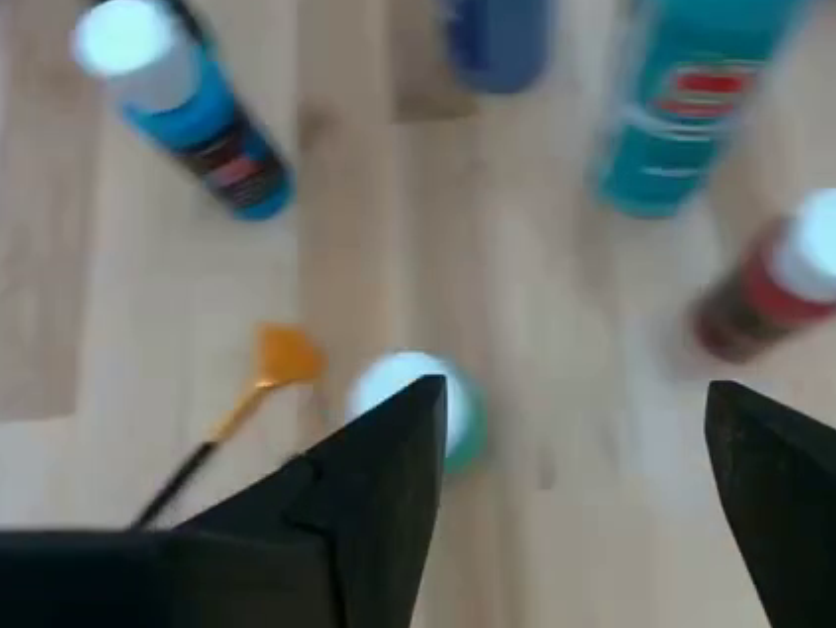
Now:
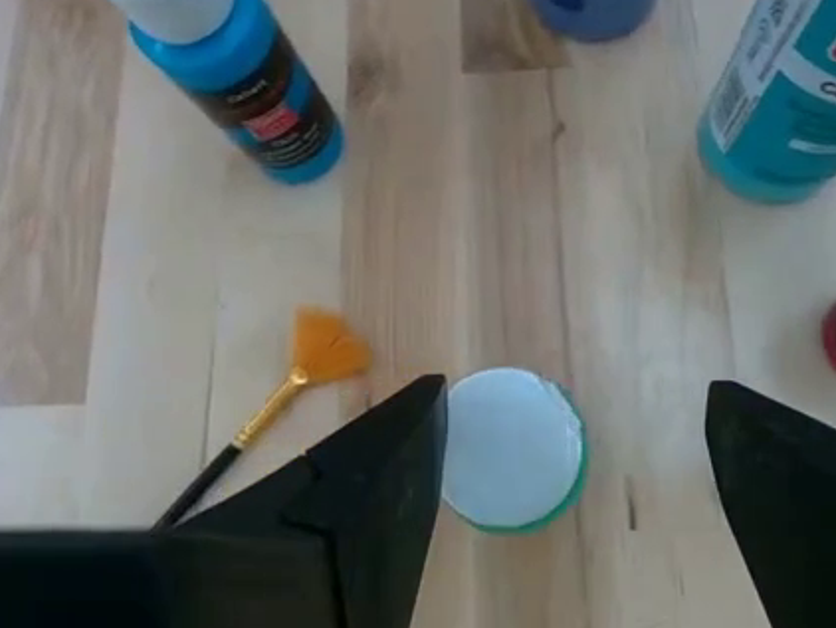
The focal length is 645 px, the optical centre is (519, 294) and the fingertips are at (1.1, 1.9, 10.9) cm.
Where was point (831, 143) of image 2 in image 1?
[679, 168]
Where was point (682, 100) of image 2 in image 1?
[576, 135]
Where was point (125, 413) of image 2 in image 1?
[112, 419]
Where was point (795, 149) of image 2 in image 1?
[655, 175]
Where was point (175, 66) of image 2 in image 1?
[157, 130]
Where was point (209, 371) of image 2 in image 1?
[184, 380]
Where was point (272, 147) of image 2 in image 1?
[233, 190]
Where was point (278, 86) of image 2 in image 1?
[238, 141]
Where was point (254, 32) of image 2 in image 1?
[218, 99]
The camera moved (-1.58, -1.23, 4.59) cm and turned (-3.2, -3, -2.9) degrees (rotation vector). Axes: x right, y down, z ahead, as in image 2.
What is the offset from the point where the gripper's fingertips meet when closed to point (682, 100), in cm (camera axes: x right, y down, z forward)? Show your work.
Same point in image 1: (576, 135)
Lens distortion: small
Without the rotation = (576, 135) rotated by (3.2, 3, 2.9) degrees = (620, 99)
Shift in x = 620 − 682 = -62 px
Pixels from centre = 620 − 519 = 101 px
Depth = (focal length × move right − pixels from centre × move ahead) / shift = (645 × (-1.58) − 101 × 4.59) / (-62) = (-1019.1 − 463.59) / (-62) = -1482.69 / (-62) = 23.9 cm
Right of the camera = (x − centre x) × depth / focal length = (682 − 519) × 23.9 / 645 = 6.0 cm
Down from the camera = (y − centre y) × depth / focal length = (100 − 294) × 23.9 / 645 = -7.2 cm
Offset = (right, down, depth) − fingertips = (6.0, -7.2, 23.9) − (1.1, 1.9, 10.9) = (4.9, -9.1, 13.0) cm
Would closing now pinch that exact spot? no
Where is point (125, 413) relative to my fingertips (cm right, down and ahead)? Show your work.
Same point in image 1: (112, 419)
Lens distortion: small
Without the rotation = (112, 419) rotated by (3.2, 3, 2.9) degrees = (156, 360)
Shift in y = 360 − 413 = -53 px
Pixels from centre = 360 − 294 = 66 px
Depth = (focal length × move down − pixels from centre × move ahead) / shift = (645 × (-1.23) − 66 × 4.59) / (-53) = (-793.35 − 302.94) / (-53) = -1096.29 / (-53) = 20.7 cm
Right of the camera = (x − centre x) × depth / focal length = (125 − 519) × 20.7 / 645 = -12.6 cm
Down from the camera = (y − centre y) × depth / focal length = (413 − 294) × 20.7 / 645 = 3.8 cm
Offset = (right, down, depth) − fingertips = (-12.6, 3.8, 20.7) − (1.1, 1.9, 10.9) = (-13.7, 1.9, 9.8) cm
Would closing now pinch that exact spot? no
